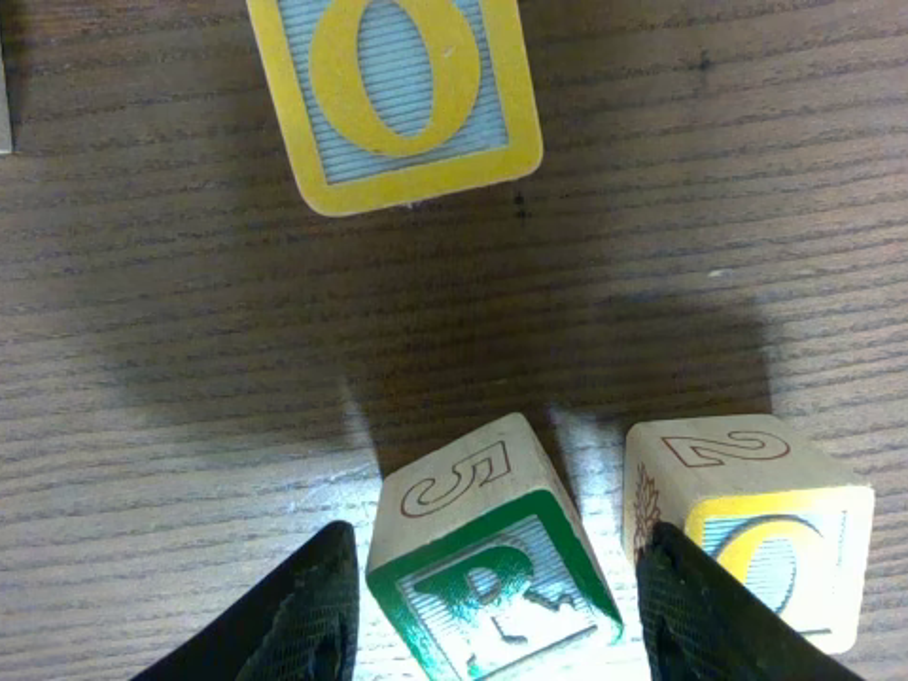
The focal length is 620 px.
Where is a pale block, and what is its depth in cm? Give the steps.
Location: (487, 585)
Edge pixels: (387, 615), (578, 519)
Apparent span = √((578 - 387)² + (615 - 519)²) = 214 px
Real span ≈ 3.2 cm
Distance = focal length × real span / apparent span = 620 × 3.2 / 214 = 9.3 cm
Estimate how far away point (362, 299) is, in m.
0.107
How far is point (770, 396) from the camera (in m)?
0.119
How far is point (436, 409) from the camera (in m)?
0.113
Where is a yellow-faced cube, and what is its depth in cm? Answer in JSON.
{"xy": [727, 475], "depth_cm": 9.7}
